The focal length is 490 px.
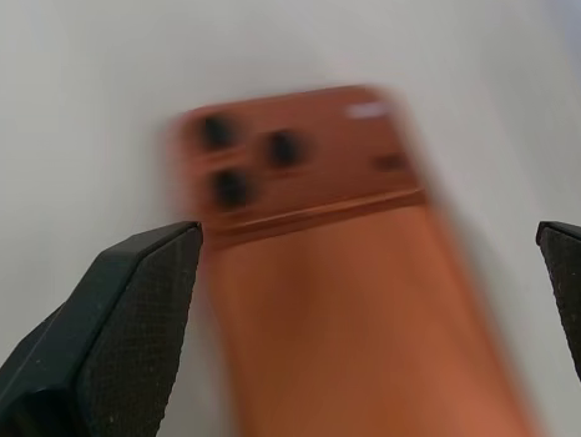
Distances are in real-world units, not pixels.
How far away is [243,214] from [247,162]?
17 millimetres

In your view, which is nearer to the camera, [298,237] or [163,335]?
[163,335]

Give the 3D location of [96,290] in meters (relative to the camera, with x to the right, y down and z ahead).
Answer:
(-0.026, 0.010, 0.069)

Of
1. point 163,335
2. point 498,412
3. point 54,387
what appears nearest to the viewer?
point 54,387

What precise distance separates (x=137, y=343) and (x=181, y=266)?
22mm

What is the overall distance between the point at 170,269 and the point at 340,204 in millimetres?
64

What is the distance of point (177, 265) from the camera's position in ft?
0.296

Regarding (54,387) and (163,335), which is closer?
(54,387)

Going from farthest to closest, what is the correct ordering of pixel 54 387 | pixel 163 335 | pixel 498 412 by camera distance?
pixel 498 412 → pixel 163 335 → pixel 54 387

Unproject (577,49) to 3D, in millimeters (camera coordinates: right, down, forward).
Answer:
(127, -75, 203)

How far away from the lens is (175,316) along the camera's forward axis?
0.089m

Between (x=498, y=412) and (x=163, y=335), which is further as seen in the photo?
(x=498, y=412)

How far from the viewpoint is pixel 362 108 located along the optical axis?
0.155 m

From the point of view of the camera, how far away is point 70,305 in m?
0.067

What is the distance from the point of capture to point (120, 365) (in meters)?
0.067

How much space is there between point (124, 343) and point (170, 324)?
1.8 centimetres

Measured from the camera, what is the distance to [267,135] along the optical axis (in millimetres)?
146

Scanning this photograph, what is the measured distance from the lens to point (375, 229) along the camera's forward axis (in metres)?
0.136

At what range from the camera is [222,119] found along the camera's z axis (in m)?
0.148

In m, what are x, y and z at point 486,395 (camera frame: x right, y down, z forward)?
(0.047, 0.043, 0.117)

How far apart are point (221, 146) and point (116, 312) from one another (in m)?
0.083

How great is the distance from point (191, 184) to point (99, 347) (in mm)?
79

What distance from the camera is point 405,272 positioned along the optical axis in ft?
0.428
